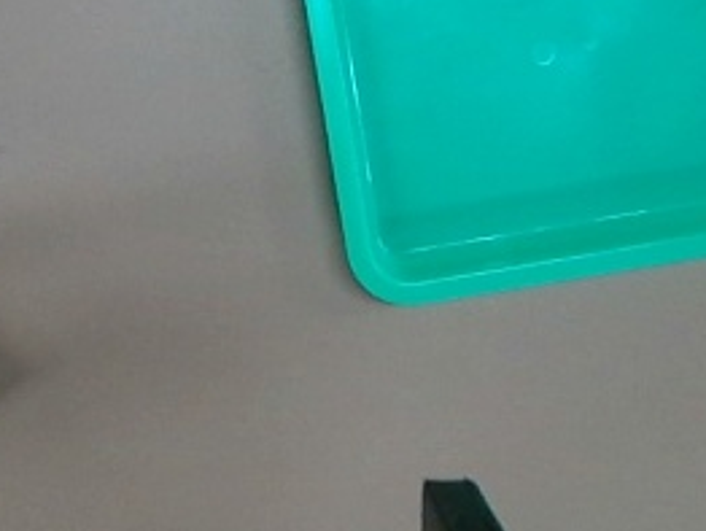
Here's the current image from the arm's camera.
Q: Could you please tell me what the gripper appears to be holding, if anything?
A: Nothing that can be seen
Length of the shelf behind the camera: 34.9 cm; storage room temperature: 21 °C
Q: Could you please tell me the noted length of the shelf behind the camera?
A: 34.9 cm
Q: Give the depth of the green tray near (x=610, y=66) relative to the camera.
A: Measured from the camera, the green tray near (x=610, y=66) is 64.4 cm away.
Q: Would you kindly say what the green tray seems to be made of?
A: It seems to be made of smooth, shiny plastic.
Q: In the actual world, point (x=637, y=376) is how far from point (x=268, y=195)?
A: Taking depth into account, point (x=637, y=376) and point (x=268, y=195) are 25.4 cm apart.
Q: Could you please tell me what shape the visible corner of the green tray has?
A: The visible corner of the green tray is rounded.
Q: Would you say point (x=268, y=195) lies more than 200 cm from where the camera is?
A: No
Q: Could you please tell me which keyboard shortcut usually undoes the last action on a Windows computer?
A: Ctrl+Z
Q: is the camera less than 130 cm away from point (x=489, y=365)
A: Yes
